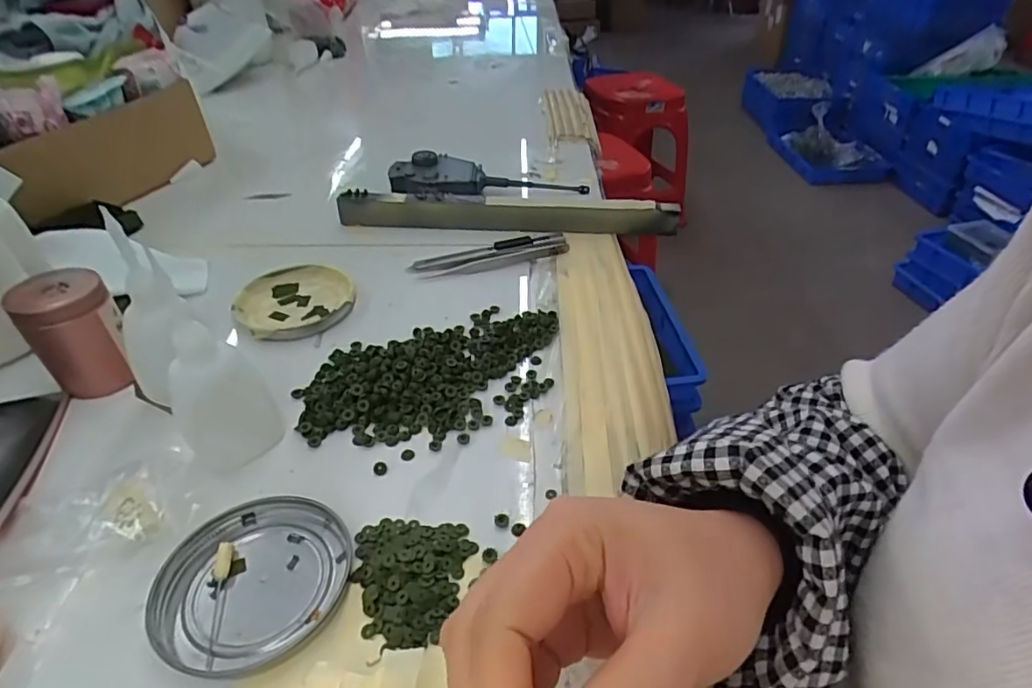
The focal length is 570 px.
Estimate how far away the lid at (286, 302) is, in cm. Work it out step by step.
Edges: (232, 316), (355, 288)
True size ≈ 9.2 cm
Size in pixels = √((355 - 232)² + (316 - 288)²) = 126 px
Depth = focal length × true size / size in pixels = 570 × 9.2 / 126 = 41.6 cm
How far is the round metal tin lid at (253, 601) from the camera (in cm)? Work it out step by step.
Edges: (149, 590), (346, 589)
True size ≈ 8.7 cm
Size in pixels = √((346 - 149)² + (590 - 589)²) = 197 px
Depth = focal length × true size / size in pixels = 570 × 8.7 / 197 = 25.2 cm
